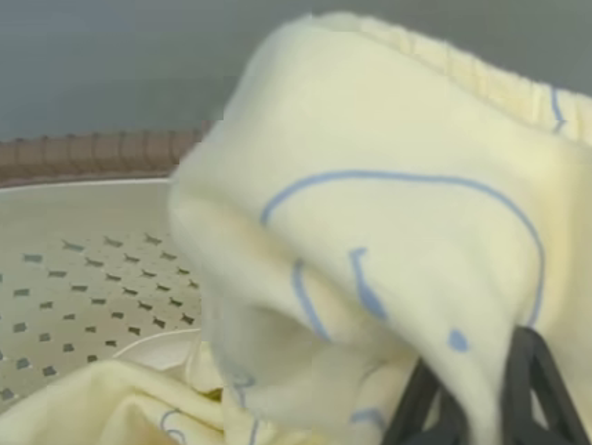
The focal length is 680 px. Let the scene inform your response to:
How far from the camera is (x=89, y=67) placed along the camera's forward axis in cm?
24.6

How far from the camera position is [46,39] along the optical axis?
0.23 metres

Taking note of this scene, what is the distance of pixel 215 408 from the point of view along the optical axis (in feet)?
0.77

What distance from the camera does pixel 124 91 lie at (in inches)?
10.21

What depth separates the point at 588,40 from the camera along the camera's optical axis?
7.38 inches

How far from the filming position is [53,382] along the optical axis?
0.822 feet

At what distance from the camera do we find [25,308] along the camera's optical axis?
0.24 metres

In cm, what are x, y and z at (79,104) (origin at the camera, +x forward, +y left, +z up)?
(27.3, 7.4, 4.2)

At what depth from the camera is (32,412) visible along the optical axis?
233mm

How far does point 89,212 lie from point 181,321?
2.31 inches

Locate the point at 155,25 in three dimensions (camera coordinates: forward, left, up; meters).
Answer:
(0.217, 0.039, 0.057)

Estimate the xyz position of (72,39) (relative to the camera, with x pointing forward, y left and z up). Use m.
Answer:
(0.230, 0.065, 0.055)

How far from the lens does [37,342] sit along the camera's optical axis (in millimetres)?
246
